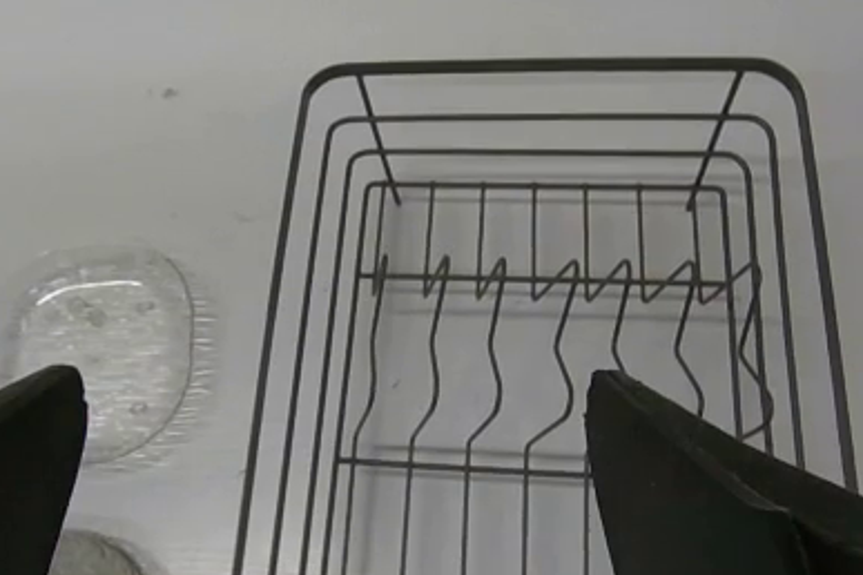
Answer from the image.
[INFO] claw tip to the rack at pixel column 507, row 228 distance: 40 cm
